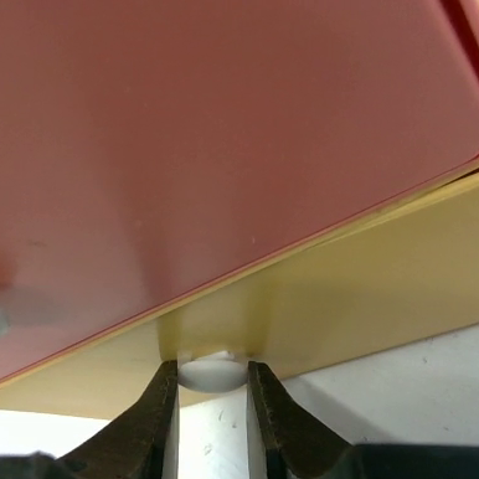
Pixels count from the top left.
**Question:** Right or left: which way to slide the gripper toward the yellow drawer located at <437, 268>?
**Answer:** Right

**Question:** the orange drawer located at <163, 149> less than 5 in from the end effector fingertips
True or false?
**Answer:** True

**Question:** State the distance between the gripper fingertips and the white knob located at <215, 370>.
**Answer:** Roughly 1.0 cm

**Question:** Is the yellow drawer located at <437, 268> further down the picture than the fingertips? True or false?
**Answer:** False

